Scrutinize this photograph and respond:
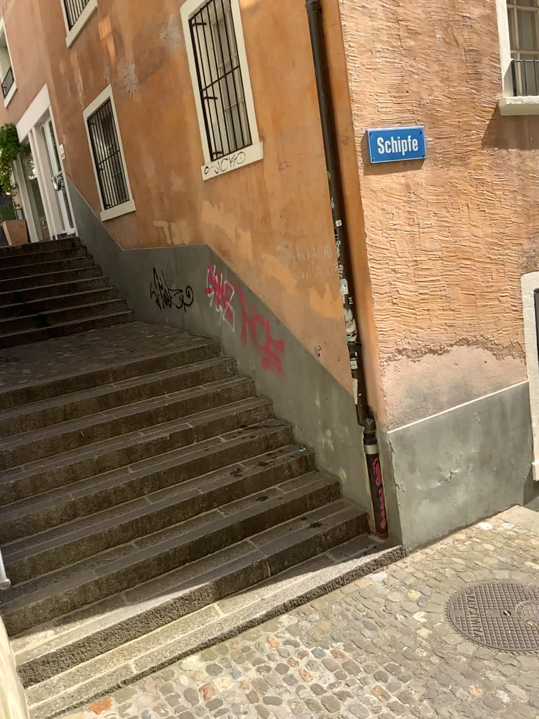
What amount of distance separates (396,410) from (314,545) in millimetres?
1154

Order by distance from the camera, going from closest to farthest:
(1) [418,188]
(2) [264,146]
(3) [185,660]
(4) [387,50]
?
(3) [185,660]
(4) [387,50]
(1) [418,188]
(2) [264,146]

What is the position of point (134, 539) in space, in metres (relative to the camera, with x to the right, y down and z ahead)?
(-0.96, 1.29, 4.25)

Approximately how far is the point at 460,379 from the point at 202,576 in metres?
2.38

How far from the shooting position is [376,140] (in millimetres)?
3955

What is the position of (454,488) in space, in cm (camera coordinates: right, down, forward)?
(142, 101, 463)

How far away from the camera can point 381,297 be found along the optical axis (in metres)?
4.12

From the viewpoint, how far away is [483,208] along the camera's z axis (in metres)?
4.51

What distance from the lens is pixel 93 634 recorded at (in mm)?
3604

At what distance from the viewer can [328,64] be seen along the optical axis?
3850 millimetres

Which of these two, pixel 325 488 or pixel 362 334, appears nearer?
pixel 362 334

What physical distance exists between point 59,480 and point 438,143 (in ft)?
12.2

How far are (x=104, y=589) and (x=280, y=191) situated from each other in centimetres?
315

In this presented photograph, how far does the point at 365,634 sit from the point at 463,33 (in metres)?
4.06

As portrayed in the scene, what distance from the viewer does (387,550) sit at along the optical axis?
171 inches

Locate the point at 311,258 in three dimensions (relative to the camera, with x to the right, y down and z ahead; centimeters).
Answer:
(31, -74, 450)

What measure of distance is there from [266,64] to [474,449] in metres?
3.30

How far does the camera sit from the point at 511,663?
3.20 meters

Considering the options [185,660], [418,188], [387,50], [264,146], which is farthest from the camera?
[264,146]

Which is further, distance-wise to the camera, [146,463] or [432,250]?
[146,463]

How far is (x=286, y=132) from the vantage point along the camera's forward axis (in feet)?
14.6

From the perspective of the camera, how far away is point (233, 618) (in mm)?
3795
